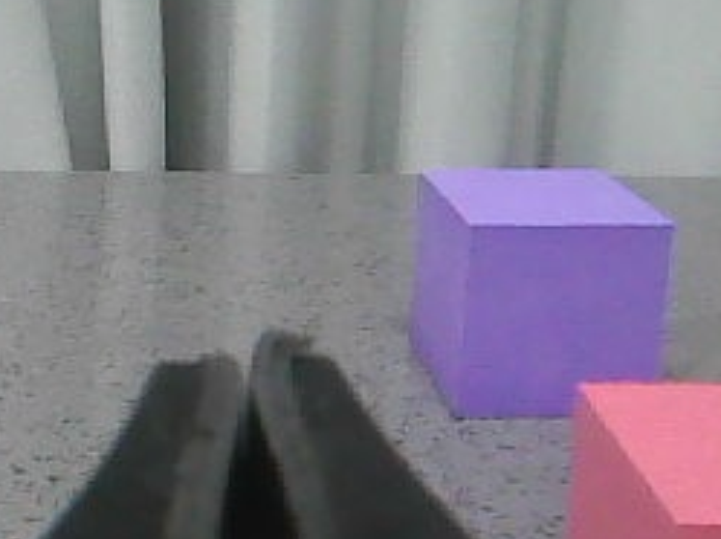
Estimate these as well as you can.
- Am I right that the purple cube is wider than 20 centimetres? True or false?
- false
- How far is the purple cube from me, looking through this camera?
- about 40.8 centimetres
